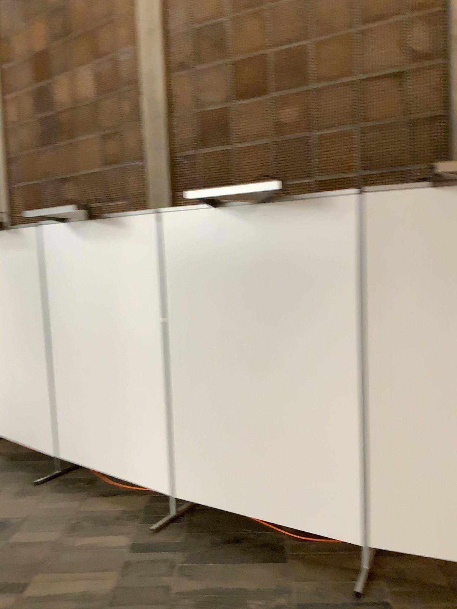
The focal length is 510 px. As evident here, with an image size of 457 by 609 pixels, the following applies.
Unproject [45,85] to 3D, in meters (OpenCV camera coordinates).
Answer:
(-1.46, -1.70, 4.04)

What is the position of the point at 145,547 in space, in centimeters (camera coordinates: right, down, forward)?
(-47, 143, 290)

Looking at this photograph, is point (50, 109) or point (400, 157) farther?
point (50, 109)

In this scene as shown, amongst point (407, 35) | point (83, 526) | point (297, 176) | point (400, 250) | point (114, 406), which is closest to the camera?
point (400, 250)

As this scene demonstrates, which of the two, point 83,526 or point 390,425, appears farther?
point 83,526

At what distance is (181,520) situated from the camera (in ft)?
10.4

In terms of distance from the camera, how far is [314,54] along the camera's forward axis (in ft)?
9.23

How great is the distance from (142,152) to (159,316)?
1.18m

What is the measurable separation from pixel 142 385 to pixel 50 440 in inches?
50.9

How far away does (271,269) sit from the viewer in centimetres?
272

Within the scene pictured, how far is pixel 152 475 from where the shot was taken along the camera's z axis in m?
3.33

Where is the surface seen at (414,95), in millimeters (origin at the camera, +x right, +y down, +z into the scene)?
(954, -1036, 2584)

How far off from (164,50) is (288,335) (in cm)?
205

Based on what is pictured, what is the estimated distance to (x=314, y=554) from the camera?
9.07 feet

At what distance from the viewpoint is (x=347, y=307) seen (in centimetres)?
254

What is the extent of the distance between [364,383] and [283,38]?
1.98m

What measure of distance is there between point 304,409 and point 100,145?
2.42 meters

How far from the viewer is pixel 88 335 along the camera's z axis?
3.58 meters

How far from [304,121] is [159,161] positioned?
1.04 meters

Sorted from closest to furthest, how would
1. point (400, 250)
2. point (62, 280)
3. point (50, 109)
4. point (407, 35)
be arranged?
point (400, 250), point (407, 35), point (62, 280), point (50, 109)

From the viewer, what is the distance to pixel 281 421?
2.79 metres

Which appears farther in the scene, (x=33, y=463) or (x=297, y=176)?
(x=33, y=463)

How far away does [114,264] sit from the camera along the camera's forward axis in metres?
3.35
